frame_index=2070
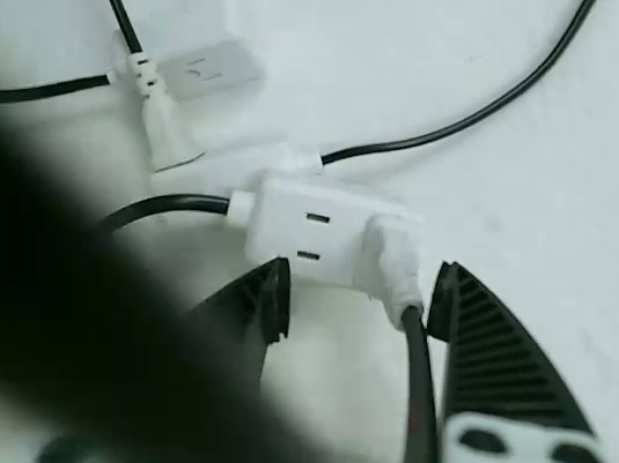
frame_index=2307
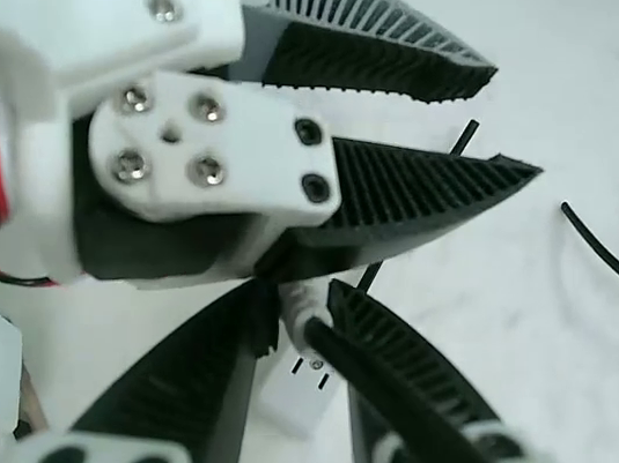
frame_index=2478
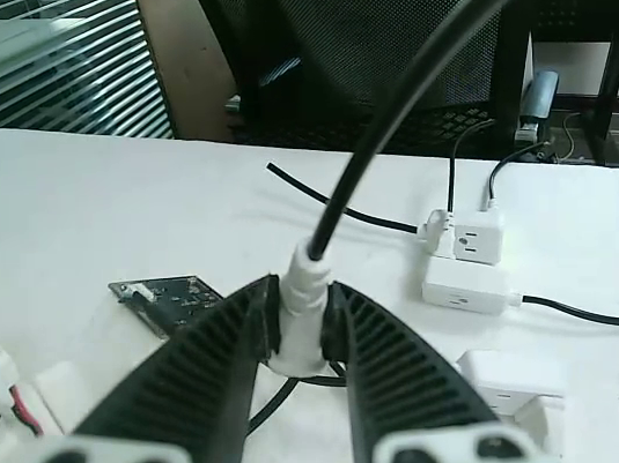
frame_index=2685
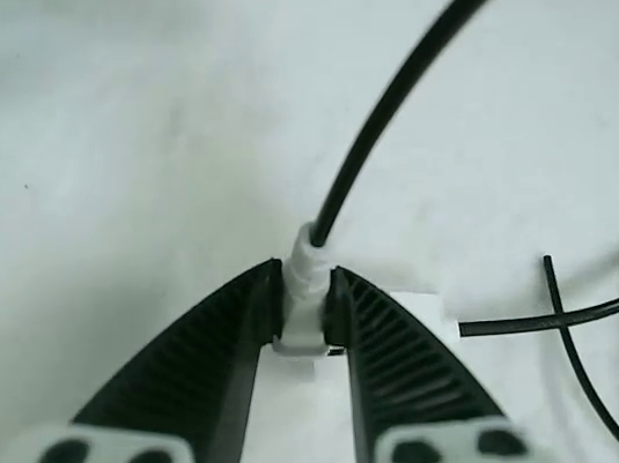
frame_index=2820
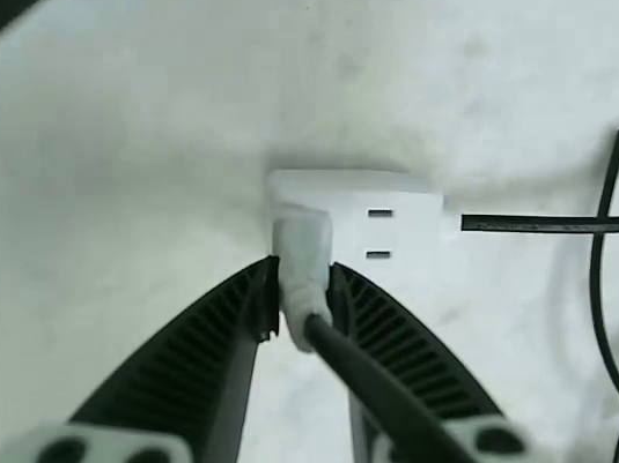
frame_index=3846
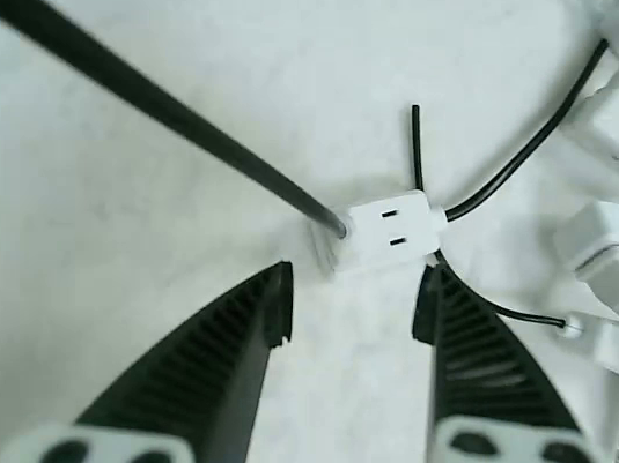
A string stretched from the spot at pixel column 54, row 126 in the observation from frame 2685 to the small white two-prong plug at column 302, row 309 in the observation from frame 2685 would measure 132 mm.
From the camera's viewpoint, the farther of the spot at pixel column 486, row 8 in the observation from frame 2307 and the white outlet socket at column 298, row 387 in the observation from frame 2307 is the spot at pixel column 486, row 8 in the observation from frame 2307.
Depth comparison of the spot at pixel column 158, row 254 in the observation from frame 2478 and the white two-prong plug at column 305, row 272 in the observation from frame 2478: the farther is the spot at pixel column 158, row 254 in the observation from frame 2478.
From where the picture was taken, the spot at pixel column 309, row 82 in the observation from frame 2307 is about 121 mm away.
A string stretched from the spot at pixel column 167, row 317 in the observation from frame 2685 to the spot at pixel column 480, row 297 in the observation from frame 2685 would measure 116 mm.
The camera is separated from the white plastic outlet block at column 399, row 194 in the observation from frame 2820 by 143 mm.
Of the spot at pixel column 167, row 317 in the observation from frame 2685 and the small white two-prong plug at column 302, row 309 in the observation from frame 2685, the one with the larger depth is the spot at pixel column 167, row 317 in the observation from frame 2685.
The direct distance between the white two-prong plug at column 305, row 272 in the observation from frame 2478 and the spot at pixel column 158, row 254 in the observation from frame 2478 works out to 292 mm.
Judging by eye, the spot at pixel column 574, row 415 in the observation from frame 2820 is 180 mm from the camera.
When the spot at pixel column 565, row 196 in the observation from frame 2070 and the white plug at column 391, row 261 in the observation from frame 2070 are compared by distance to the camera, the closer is the white plug at column 391, row 261 in the observation from frame 2070.
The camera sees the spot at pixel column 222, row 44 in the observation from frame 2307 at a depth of 82 mm.
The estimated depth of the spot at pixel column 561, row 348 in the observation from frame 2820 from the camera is 173 mm.
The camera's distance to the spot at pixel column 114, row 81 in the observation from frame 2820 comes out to 147 mm.
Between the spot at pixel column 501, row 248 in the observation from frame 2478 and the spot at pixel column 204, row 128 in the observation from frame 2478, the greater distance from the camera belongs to the spot at pixel column 204, row 128 in the observation from frame 2478.
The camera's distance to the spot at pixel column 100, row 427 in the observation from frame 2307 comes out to 82 mm.
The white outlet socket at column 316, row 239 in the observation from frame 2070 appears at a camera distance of 150 mm.
